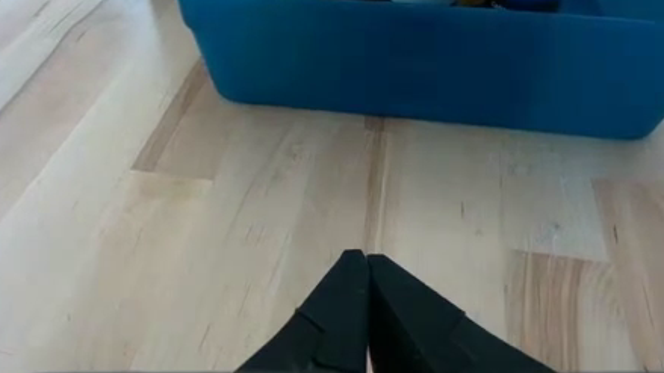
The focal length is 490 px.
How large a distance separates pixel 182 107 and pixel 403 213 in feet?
0.453

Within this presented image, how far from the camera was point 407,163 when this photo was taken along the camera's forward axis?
0.242m

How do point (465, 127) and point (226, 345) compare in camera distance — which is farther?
point (465, 127)

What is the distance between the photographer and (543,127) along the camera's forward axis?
0.252 meters

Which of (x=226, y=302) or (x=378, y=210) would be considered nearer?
(x=226, y=302)

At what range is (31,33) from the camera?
0.326 m

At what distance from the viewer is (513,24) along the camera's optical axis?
0.675ft

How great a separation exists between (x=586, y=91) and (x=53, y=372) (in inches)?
9.88

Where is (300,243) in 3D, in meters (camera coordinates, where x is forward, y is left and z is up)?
(0.210, 0.014, -0.025)

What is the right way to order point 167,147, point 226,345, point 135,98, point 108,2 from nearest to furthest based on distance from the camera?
point 226,345 → point 167,147 → point 135,98 → point 108,2

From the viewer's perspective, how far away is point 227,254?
0.206 meters

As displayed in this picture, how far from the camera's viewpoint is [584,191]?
0.229 m

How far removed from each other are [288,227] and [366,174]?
0.159 ft

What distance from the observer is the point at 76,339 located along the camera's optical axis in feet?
0.595

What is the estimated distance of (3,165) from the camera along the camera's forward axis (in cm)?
24.3

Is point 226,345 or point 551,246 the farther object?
point 551,246

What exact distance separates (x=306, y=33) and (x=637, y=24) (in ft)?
0.451

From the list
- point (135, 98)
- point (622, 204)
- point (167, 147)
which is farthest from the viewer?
point (135, 98)

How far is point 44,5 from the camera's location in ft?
1.161

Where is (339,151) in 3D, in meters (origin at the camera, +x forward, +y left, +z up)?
(0.247, -0.004, 0.017)

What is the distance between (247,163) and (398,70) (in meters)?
0.086

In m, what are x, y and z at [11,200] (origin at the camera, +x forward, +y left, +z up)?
(0.227, 0.153, -0.006)

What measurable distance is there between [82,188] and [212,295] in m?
0.093
